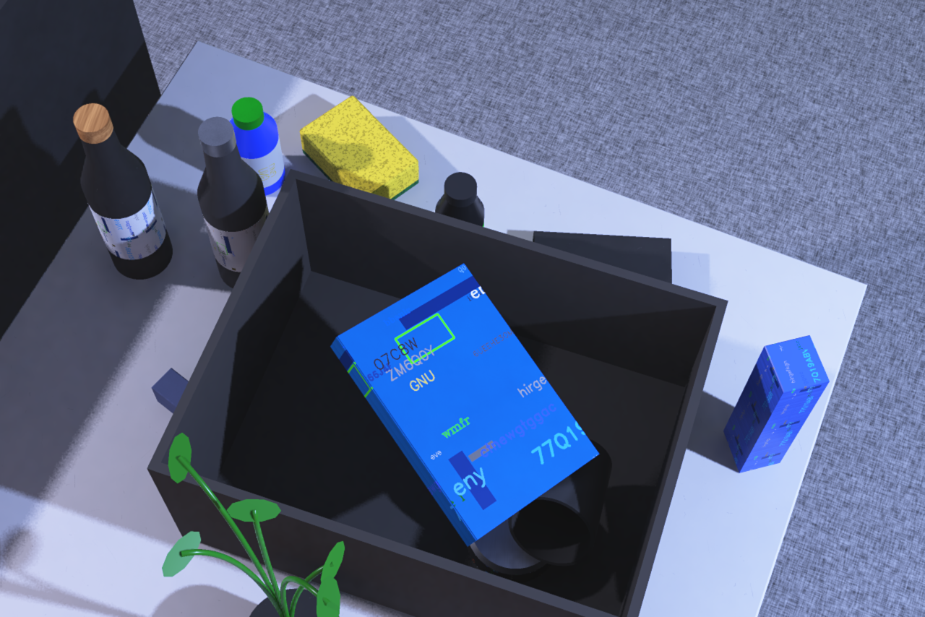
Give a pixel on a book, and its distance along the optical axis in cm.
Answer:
[464, 402], 112.1 cm

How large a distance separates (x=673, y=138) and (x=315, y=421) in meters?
1.382

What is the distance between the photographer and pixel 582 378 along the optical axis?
4.302ft

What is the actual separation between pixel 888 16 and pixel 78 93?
1.731 metres

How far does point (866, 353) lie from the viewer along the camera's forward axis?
229.9 centimetres

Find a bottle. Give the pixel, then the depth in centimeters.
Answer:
(229, 199), 121.5 centimeters

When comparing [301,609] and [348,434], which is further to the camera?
[348,434]

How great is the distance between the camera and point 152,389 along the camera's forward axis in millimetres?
1267

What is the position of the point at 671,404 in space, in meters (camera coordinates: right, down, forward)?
(0.198, 0.091, 1.300)

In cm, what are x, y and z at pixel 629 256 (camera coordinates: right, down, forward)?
(16.4, -5.1, 134.8)

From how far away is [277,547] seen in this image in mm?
1157

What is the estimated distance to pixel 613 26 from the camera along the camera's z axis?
8.573 feet

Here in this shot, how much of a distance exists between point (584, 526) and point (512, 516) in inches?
2.83

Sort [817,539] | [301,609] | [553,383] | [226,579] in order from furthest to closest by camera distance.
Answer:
1. [817,539]
2. [553,383]
3. [226,579]
4. [301,609]

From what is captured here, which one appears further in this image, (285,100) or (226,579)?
(285,100)

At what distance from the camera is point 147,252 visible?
1318 mm

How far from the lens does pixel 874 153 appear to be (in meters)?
2.487

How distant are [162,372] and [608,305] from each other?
0.430 m

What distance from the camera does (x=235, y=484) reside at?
1.256 meters
